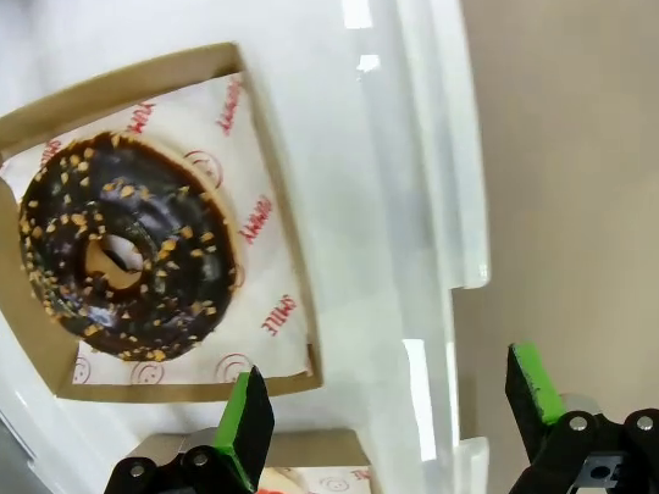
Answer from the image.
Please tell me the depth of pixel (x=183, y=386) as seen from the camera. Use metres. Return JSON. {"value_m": 0.189}
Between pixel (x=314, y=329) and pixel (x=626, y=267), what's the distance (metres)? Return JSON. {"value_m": 0.174}
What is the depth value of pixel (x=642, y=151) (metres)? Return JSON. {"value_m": 0.181}
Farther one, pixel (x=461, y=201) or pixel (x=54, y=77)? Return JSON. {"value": "pixel (x=461, y=201)"}
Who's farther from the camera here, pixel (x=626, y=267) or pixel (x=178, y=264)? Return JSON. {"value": "pixel (x=626, y=267)"}
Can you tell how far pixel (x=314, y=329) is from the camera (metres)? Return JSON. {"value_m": 0.185}
